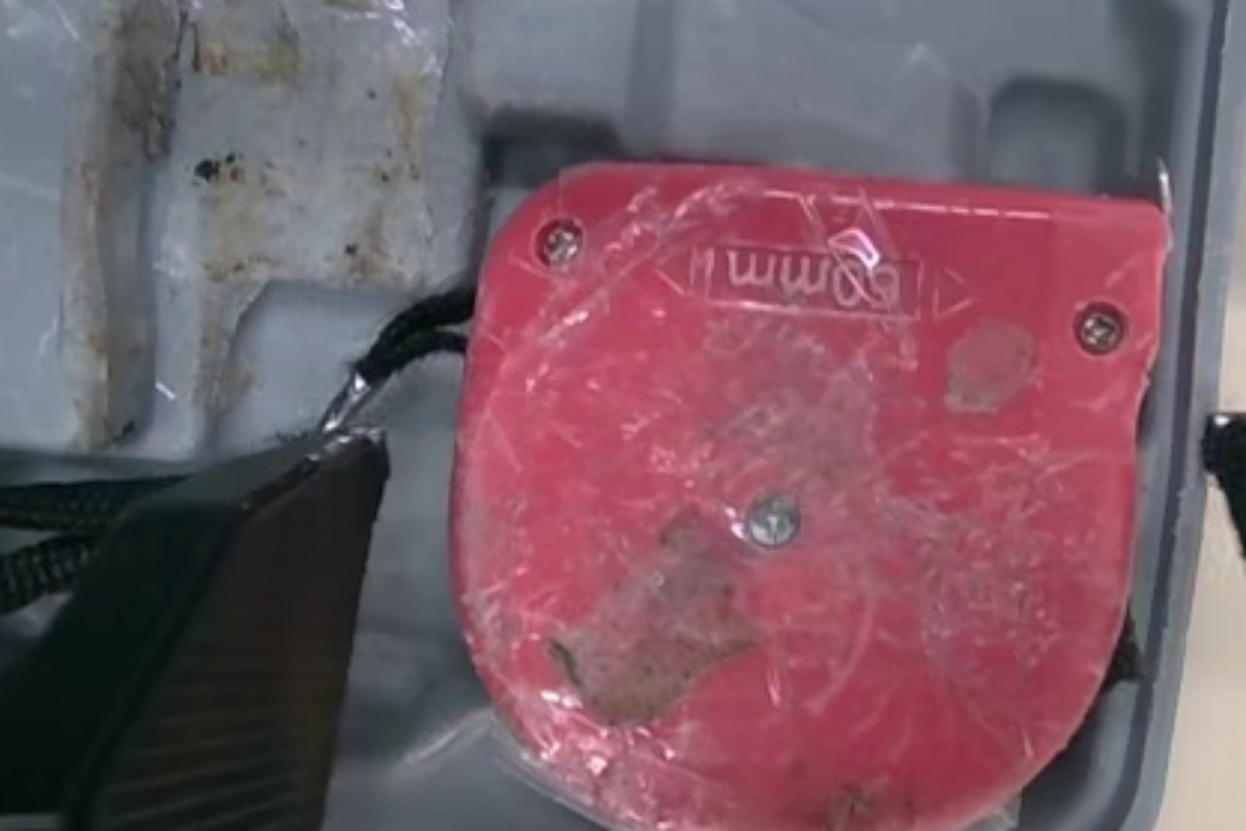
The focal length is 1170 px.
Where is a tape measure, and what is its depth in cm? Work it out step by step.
Pixel: (802, 497)
Edge pixels: (451, 485), (1133, 545)
Span in pixels = sqrt((1133 - 451)^2 + (545 - 485)^2) = 685 px
True span ≈ 6.1 cm
Distance = focal length * true span / span in pixels = 1170 * 6.1 / 685 = 10.4 cm
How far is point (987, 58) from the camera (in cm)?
13.0
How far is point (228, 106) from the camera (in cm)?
12.0
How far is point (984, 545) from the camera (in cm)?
10.3
